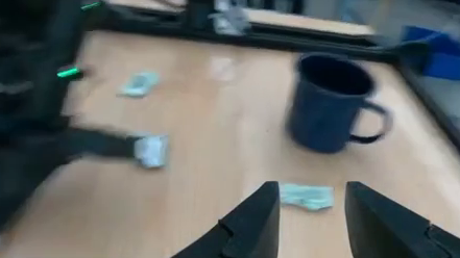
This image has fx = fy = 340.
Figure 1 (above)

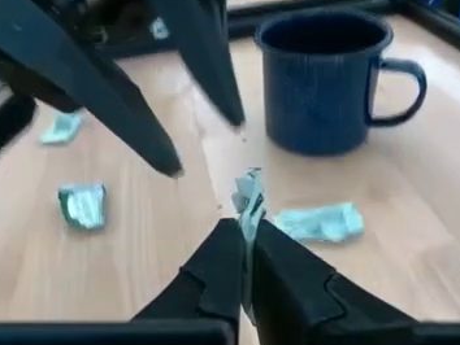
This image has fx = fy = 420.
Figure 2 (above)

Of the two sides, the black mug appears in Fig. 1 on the right.
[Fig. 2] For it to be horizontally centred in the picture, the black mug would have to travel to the left.
